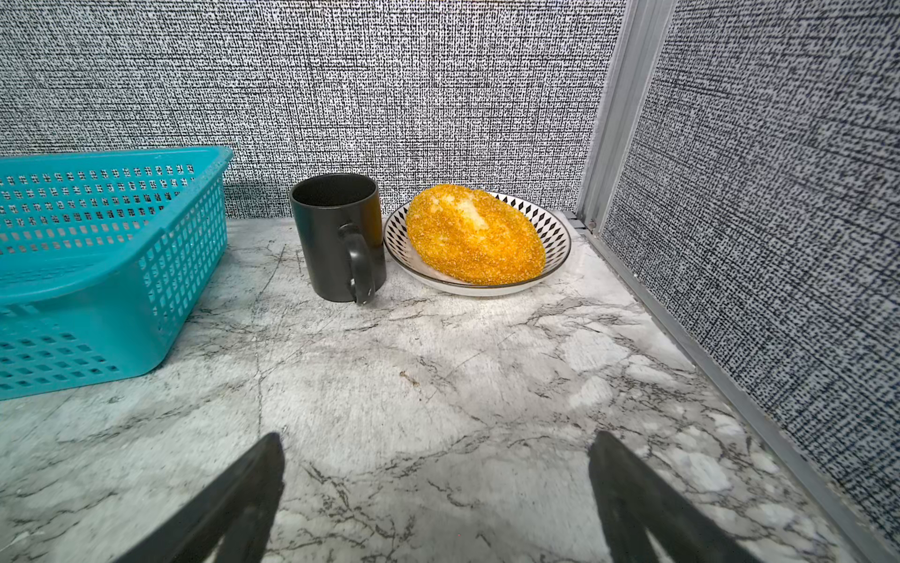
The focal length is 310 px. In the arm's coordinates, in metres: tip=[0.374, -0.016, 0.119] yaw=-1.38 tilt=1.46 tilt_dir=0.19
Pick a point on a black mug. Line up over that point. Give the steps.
Black mug: at (336, 234)
Spot straight below the gripper: below the image
Offset right in the image ≈ -0.094 m
Offset up in the image ≈ 0.197 m
Image right, in the arm's axes = (cos(yaw), sin(yaw)) = (cos(-1.38), sin(-1.38)) = (0.190, -0.982)
Image up, in the arm's axes = (-sin(yaw), cos(yaw)) = (0.982, 0.190)
Move = offset right * image right + offset up * image up = -0.094 * (0.190, -0.982) + 0.197 * (0.982, 0.190) = (0.176, 0.130) m
Goal = tip + move = (0.374, -0.016) + (0.176, 0.130) = (0.550, 0.114) m
Length of the move = sqrt(0.176^2 + 0.130^2) = 0.219 m
Lined up before moving (within 0.02 m)? 0.219 >= 0.02, so no
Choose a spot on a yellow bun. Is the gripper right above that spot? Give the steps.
Yellow bun: at (474, 234)
Spot straight below the gripper: below the image
Offset right in the image ≈ 0.031 m
Offset up in the image ≈ 0.223 m
Image right, in the arm's axes = (cos(yaw), sin(yaw)) = (cos(-1.38), sin(-1.38)) = (0.190, -0.982)
Image up, in the arm's axes = (-sin(yaw), cos(yaw)) = (0.982, 0.190)
Move = offset right * image right + offset up * image up = 0.031 * (0.190, -0.982) + 0.223 * (0.982, 0.190) = (0.225, 0.012) m
Goal = tip + move = (0.374, -0.016) + (0.225, 0.012) = (0.599, -0.004) m
Length of the move = sqrt(0.225^2 + 0.012^2) = 0.225 m
Lined up (within 0.02 m)? 0.225 >= 0.02, so no
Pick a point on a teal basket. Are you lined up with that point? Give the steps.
Teal basket: at (160, 272)
Spot straight below the gripper: below the image
Offset right in the image ≈ -0.218 m
Offset up in the image ≈ 0.149 m
Image right, in the arm's axes = (cos(yaw), sin(yaw)) = (cos(-1.38), sin(-1.38)) = (0.190, -0.982)
Image up, in the arm's axes = (-sin(yaw), cos(yaw)) = (0.982, 0.190)
Move = offset right * image right + offset up * image up = -0.218 * (0.190, -0.982) + 0.149 * (0.982, 0.190) = (0.105, 0.242) m
Goal = tip + move = (0.374, -0.016) + (0.105, 0.242) = (0.479, 0.226) m
Length of the move = sqrt(0.105^2 + 0.242^2) = 0.264 m
Lined up (within 0.02 m)? 0.264 >= 0.02, so no
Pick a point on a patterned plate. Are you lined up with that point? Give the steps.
Patterned plate: at (555, 234)
Spot straight below the gripper: below the image
Offset right in the image ≈ 0.131 m
Offset up in the image ≈ 0.279 m
Image right, in the arm's axes = (cos(yaw), sin(yaw)) = (cos(-1.38), sin(-1.38)) = (0.190, -0.982)
Image up, in the arm's axes = (-sin(yaw), cos(yaw)) = (0.982, 0.190)
Move = offset right * image right + offset up * image up = 0.131 * (0.190, -0.982) + 0.279 * (0.982, 0.190) = (0.299, -0.076) m
Goal = tip + move = (0.374, -0.016) + (0.299, -0.076) = (0.673, -0.092) m
Length of the move = sqrt(0.299^2 + (-0.076)^2) = 0.309 m
Lined up (within 0.02 m)? 0.309 >= 0.02, so no
